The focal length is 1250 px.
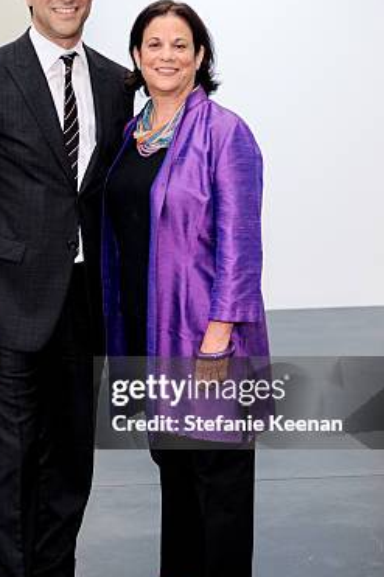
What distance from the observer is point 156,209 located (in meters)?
2.90

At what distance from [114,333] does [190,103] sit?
615 mm

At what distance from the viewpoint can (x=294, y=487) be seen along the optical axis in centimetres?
429

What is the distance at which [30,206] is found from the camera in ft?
9.61

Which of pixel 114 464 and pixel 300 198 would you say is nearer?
pixel 114 464

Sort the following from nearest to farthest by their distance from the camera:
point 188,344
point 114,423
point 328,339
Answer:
point 188,344, point 114,423, point 328,339

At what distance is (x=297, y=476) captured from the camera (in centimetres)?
440

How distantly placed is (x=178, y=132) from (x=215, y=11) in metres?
4.05

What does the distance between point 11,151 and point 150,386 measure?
662mm

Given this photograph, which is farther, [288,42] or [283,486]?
[288,42]

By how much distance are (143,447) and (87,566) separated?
1.08m

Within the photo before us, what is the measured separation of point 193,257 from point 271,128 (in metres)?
4.14

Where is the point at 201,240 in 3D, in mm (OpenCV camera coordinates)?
(22, -113, 2915)

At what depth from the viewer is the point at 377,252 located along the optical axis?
23.3ft

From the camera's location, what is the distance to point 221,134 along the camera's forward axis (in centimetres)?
289

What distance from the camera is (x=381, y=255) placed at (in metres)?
7.12

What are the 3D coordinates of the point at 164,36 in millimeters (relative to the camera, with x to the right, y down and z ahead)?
(-66, -593, 2914)

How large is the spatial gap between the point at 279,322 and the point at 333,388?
1.37 meters

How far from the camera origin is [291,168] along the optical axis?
7.00 metres

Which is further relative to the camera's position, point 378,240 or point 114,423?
point 378,240

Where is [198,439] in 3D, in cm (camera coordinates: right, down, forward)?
(1, 36, 302)

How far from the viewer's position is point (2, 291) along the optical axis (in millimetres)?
2970

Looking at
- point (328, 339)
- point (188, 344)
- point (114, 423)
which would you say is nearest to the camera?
point (188, 344)
